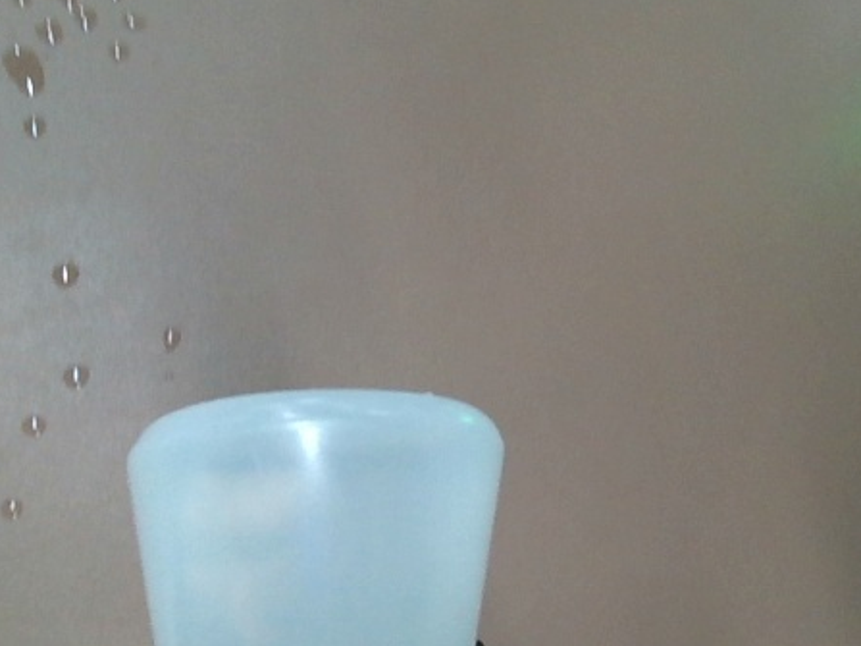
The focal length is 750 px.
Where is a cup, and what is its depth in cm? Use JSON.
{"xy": [314, 525], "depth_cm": 11.5}
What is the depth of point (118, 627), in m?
0.304
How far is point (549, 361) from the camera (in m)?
0.370
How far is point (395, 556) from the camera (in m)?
0.117
